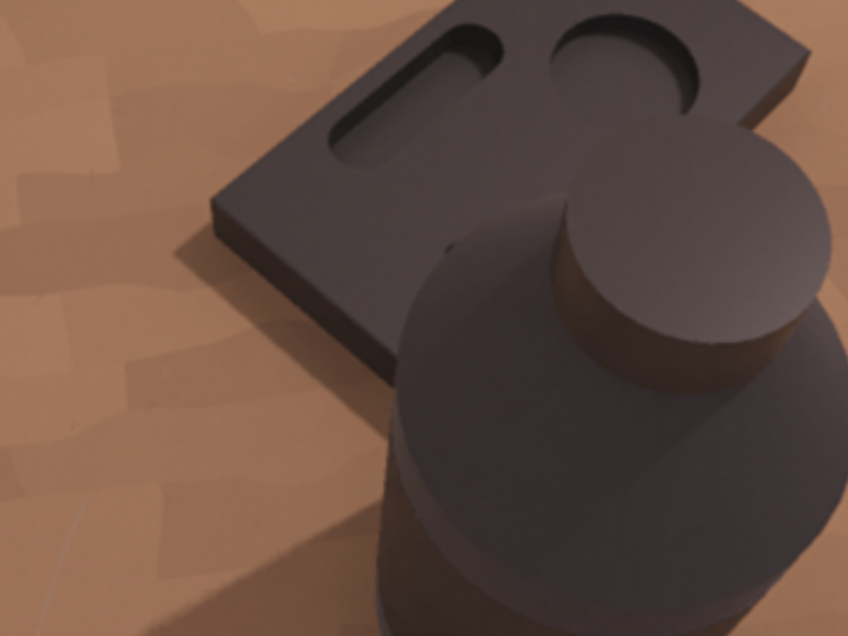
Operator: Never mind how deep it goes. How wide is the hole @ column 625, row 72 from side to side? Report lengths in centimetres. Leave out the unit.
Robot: 3.5
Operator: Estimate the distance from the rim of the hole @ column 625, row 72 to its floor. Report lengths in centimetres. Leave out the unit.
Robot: 0.6
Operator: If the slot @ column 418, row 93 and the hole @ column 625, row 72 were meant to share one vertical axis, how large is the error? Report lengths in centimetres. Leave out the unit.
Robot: 4.8
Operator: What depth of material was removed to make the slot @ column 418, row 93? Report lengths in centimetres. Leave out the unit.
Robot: 0.8
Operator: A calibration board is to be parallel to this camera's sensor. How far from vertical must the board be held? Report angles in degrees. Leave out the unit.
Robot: 61
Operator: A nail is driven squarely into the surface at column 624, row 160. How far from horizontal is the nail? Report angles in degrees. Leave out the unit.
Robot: 90
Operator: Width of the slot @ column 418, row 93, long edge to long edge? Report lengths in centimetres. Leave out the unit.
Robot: 1.5
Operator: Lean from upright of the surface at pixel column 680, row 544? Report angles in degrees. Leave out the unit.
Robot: 35
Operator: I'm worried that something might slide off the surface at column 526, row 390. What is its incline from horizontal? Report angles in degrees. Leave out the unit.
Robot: 54
